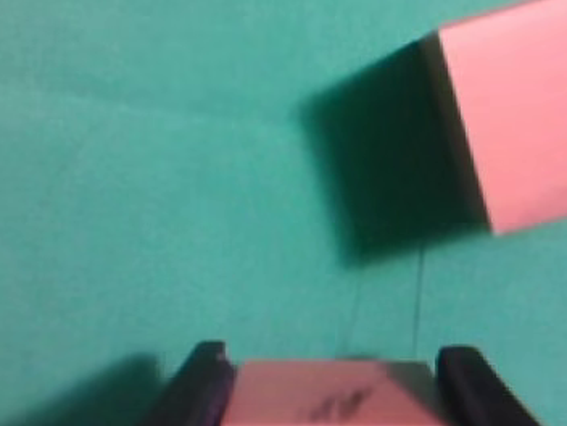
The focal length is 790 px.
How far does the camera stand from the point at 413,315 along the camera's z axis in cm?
14.2

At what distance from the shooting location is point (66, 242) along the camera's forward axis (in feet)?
0.479

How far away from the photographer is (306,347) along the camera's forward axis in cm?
14.5

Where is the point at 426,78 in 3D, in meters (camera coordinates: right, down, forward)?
(0.025, -0.023, 0.134)

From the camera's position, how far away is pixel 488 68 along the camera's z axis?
0.105 meters

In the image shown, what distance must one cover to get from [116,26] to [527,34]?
0.071 metres

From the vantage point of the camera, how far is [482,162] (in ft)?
0.351

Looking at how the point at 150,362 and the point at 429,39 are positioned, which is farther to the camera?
the point at 150,362

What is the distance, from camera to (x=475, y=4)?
131mm

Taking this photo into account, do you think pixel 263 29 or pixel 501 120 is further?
pixel 263 29

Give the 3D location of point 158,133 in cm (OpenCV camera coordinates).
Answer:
(-2.2, -1.4, 14.1)

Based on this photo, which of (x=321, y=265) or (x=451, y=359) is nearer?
(x=451, y=359)

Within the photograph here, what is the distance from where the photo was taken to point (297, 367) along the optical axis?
12.3 cm

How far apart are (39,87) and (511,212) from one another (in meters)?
0.085

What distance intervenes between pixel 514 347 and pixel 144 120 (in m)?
0.077

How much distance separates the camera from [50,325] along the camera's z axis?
0.149 metres

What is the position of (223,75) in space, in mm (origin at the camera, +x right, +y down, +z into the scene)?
(-11, -24, 138)

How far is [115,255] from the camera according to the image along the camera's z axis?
0.146 m

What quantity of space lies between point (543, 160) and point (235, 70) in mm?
57

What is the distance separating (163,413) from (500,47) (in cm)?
6.4
